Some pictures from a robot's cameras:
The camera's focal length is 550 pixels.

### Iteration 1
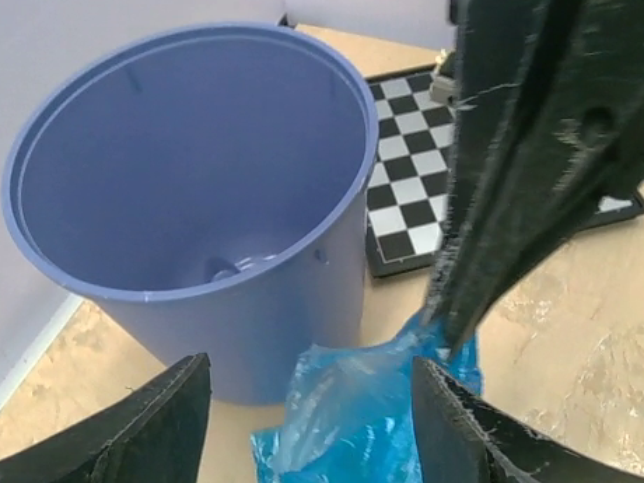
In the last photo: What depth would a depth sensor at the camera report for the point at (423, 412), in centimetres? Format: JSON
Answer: {"value_cm": 12.6}
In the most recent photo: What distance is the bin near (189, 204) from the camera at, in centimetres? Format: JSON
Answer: {"value_cm": 53.2}

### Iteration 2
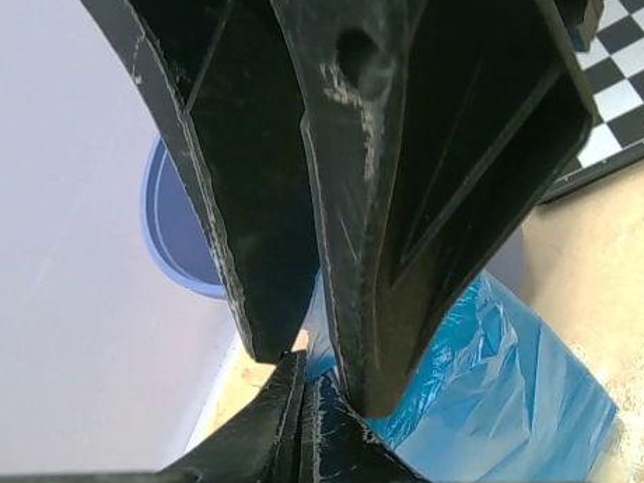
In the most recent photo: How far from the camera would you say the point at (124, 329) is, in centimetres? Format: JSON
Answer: {"value_cm": 59.1}
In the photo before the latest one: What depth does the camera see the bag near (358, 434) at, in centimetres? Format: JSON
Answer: {"value_cm": 15.9}

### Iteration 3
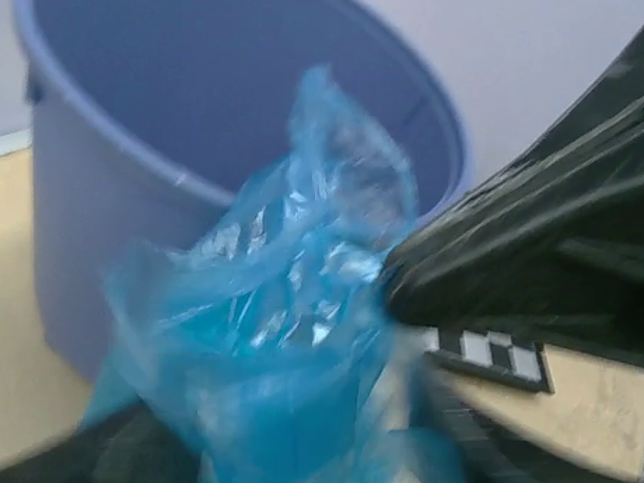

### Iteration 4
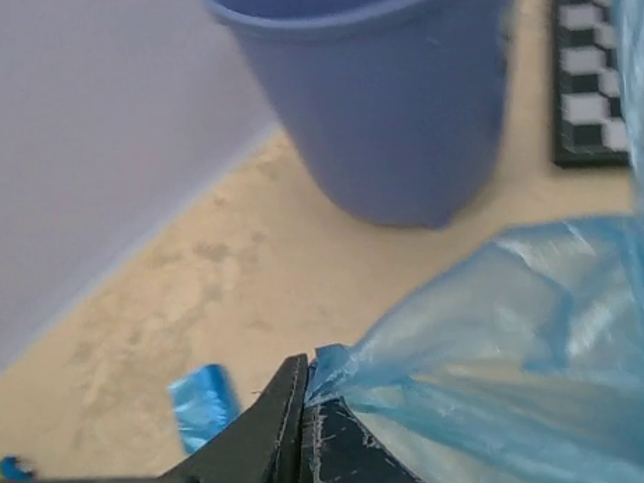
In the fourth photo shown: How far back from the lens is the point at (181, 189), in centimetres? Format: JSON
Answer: {"value_cm": 68.5}
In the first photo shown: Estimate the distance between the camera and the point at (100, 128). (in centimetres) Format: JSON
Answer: {"value_cm": 43.2}
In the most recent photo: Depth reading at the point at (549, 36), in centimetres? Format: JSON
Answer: {"value_cm": 63.0}
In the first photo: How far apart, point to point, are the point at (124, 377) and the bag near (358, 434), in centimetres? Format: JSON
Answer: {"value_cm": 47.1}
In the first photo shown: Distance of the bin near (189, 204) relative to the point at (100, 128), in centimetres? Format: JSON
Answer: {"value_cm": 12.1}
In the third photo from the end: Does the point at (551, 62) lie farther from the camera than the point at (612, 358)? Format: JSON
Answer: {"value": false}
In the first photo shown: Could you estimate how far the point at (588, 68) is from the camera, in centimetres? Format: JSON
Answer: {"value_cm": 12.1}
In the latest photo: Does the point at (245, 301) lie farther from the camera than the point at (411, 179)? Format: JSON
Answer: {"value": true}
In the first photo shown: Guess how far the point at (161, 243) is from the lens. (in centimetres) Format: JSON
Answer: {"value_cm": 52.3}
